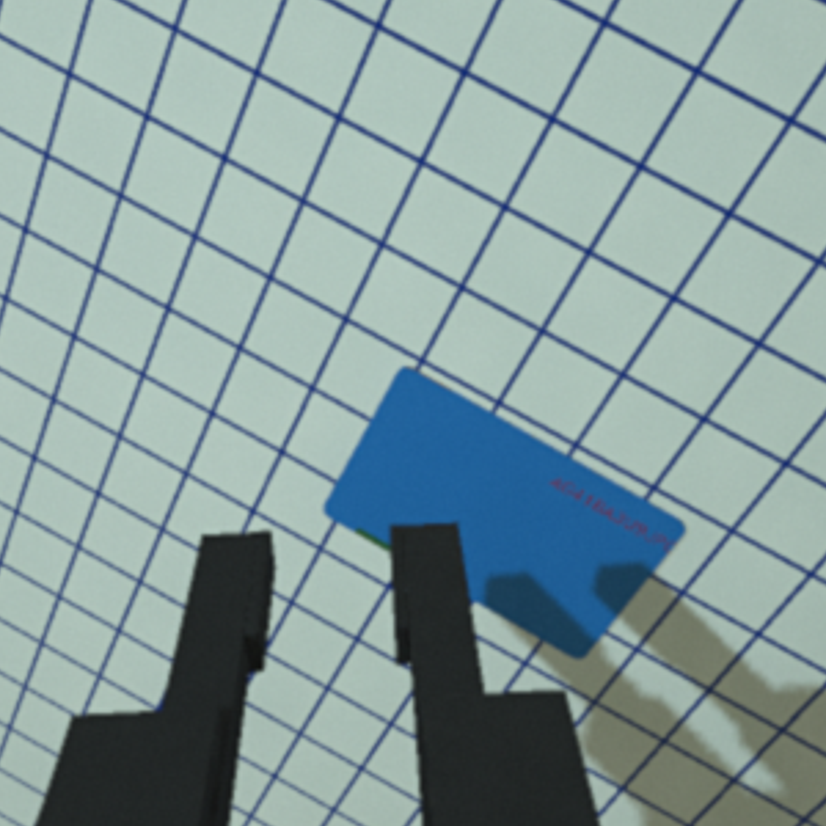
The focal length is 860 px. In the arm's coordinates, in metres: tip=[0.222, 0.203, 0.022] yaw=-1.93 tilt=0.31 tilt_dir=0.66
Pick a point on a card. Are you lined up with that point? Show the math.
Card: at (510, 507)
Where the gripper would land: (409, 407)
Gap right in the picture ≈ 0.028 m
Gap up in the picture ≈ -0.028 m
Picture right, in the arm's axes = (cos(yaw), sin(yaw)) = (cos(-1.93), sin(-1.93)) = (-0.352, -0.936)
Picture up, in the arm's axes = (-sin(yaw), cos(yaw)) = (0.936, -0.352)
Move = gap right · picture right + gap up · picture up = 0.028 · (-0.352, -0.936) + (-0.028) · (0.936, -0.352) = (-0.036, -0.016) m
New position = tip + move = (0.222, 0.203) + (-0.036, -0.016) = (0.186, 0.187) m
Distance to move = √((-0.036)² + (-0.016)²) = 0.039 m
Lined up (within 0.02 m)? 0.039 ≥ 0.02, so no
